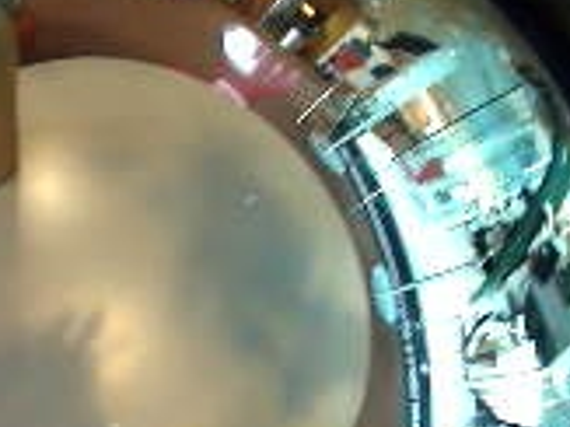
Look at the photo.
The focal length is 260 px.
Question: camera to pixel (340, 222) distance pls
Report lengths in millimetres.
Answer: about 698 millimetres

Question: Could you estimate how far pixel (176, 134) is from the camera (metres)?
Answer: about 0.461 metres

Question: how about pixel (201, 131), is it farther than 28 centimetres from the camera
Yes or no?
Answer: yes

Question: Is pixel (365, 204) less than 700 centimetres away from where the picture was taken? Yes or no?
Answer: yes

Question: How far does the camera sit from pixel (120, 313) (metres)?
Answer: about 0.229 metres

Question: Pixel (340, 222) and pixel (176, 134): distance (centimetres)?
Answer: about 42.3 centimetres

